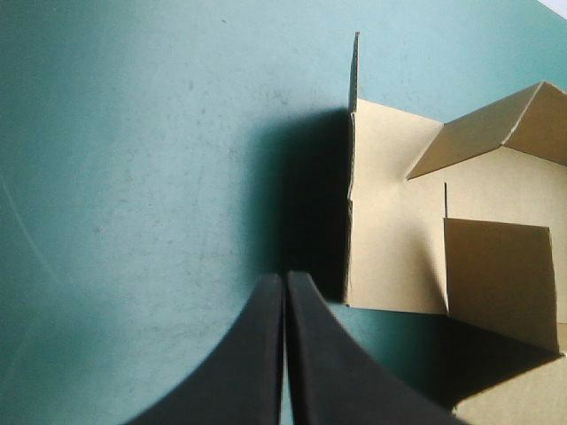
(1) Is the spot at x=275, y=245 at less than 9.4 in from the camera? Yes or no?
Solution: no
(2) Does the spot at x=13, y=19 sit beyond the 5 in mark from the camera? Yes or no?
Solution: yes
(3) For this image, determine the depth of the spot at x=141, y=374.
Solution: approx. 10.7 in
(4) What's the camera's distance to the spot at x=389, y=339?
Solution: approx. 14.5 in
(5) Checking: how far is the spot at x=418, y=389 from my camera right now?
Solution: approx. 14.6 in
(6) distance from camera to the spot at x=177, y=21?
Solution: approx. 13.5 in
